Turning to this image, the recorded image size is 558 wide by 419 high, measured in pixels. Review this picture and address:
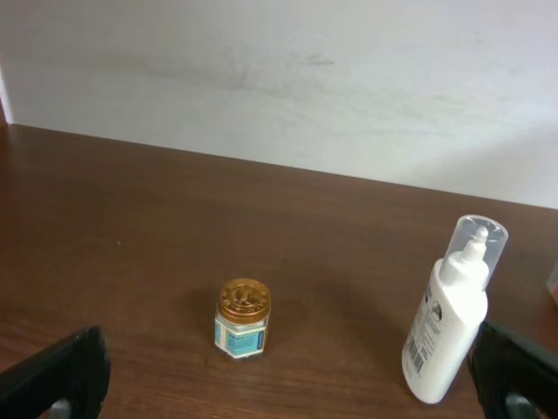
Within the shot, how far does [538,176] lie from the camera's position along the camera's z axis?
582 mm

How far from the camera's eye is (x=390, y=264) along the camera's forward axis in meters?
0.423

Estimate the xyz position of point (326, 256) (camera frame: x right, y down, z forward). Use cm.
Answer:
(5.3, 5.3, 42.5)

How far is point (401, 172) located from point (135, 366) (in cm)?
49.1

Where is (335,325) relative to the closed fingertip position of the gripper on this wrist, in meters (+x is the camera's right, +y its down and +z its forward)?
(0.048, 0.069, 0.240)

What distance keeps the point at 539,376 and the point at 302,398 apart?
0.750 ft

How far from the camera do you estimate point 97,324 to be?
0.313 meters

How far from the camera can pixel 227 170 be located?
0.606 meters

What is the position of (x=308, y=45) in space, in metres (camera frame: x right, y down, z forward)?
(0.044, -0.240, 0.552)

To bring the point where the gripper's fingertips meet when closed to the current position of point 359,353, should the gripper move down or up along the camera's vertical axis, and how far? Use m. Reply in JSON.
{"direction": "down", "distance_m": 0.085}

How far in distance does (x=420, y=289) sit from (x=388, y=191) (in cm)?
23.9

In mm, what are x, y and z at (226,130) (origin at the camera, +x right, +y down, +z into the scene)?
(-88, -131, 637)

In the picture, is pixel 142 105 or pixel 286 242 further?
pixel 142 105

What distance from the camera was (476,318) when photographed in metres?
0.224

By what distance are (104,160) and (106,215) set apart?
17.7 centimetres

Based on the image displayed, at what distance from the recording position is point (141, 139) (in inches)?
26.38

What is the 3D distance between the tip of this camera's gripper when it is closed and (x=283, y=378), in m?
0.209

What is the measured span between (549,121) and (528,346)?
60.4 centimetres

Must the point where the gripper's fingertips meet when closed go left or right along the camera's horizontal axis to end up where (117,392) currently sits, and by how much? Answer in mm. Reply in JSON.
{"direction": "left", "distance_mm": 113}

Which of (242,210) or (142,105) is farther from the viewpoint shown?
(142,105)

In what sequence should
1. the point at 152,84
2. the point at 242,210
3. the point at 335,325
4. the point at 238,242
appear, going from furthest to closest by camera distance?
1. the point at 152,84
2. the point at 242,210
3. the point at 238,242
4. the point at 335,325

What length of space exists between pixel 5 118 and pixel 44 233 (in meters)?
0.414

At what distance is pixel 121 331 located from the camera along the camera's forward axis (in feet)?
1.011

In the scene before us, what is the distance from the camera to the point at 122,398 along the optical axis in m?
0.259

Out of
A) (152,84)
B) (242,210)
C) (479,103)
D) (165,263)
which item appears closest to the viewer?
(165,263)

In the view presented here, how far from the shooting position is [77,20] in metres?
0.594
